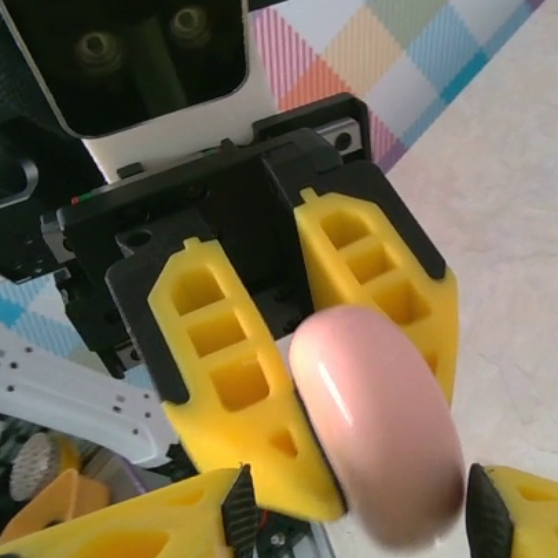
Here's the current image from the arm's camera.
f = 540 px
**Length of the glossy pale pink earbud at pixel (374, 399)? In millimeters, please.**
43 mm.

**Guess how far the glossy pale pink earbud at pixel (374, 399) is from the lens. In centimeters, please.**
8.8 cm.

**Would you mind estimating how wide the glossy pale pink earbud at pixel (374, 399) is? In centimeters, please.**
2.3 cm.

